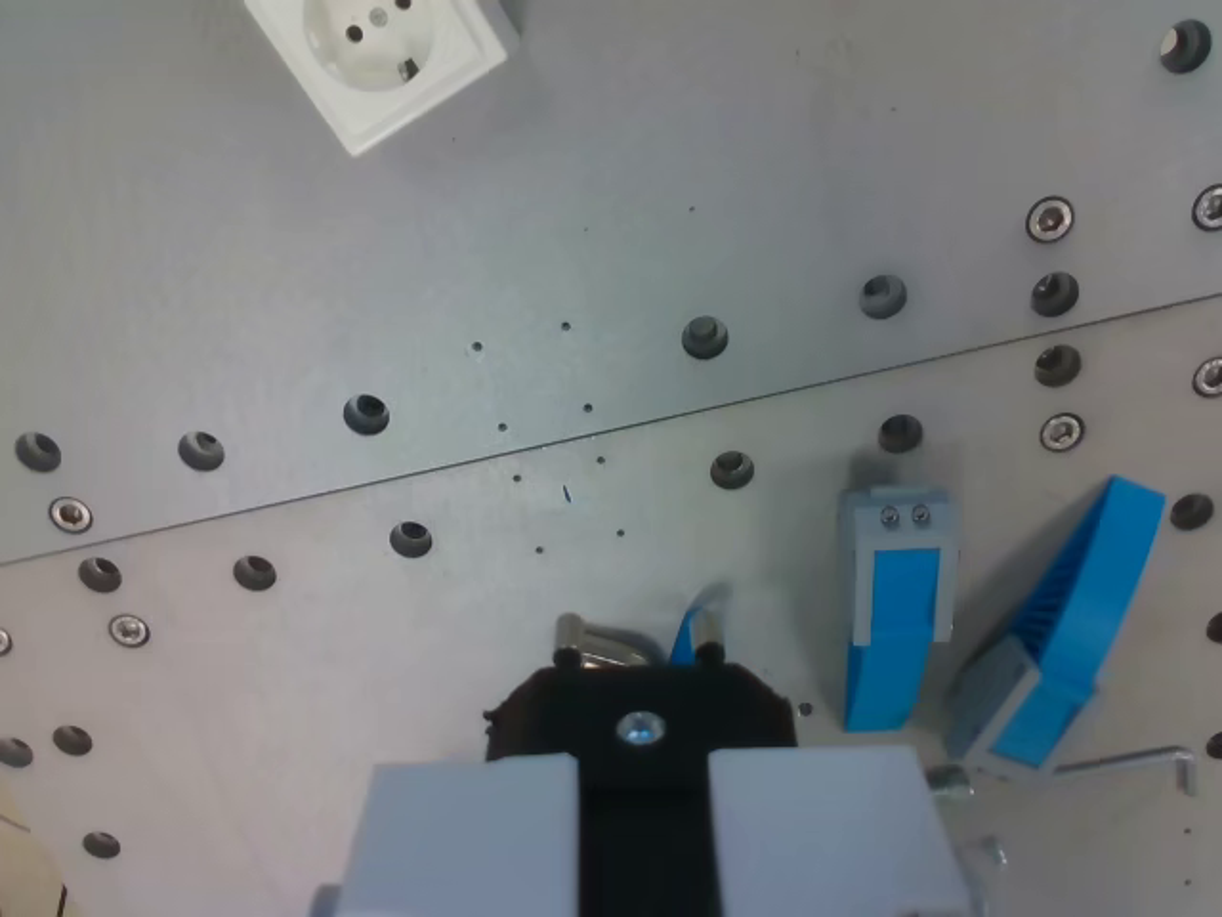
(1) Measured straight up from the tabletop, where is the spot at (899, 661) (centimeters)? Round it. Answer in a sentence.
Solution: Its height is 3 centimetres.
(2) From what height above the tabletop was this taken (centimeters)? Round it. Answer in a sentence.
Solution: It's 43 centimetres up.
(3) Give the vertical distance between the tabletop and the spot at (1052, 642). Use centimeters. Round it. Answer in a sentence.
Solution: Its height is 3 centimetres.
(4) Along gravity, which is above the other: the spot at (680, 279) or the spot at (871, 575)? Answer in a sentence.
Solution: The spot at (871, 575) is higher.
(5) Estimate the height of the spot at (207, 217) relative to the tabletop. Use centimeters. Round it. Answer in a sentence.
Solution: Its height is 0 centimetres.
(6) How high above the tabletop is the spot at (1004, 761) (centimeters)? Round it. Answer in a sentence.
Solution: Its height is 4 centimetres.
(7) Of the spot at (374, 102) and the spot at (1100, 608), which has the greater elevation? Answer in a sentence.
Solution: The spot at (374, 102) is higher.
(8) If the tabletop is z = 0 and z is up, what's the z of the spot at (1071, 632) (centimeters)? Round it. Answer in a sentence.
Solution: It's 3 centimetres up.
